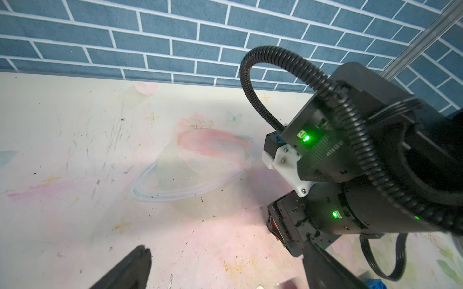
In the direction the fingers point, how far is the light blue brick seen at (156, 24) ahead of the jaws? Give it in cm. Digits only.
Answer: 36.3
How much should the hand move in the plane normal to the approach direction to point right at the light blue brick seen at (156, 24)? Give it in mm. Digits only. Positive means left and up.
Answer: 147, 163
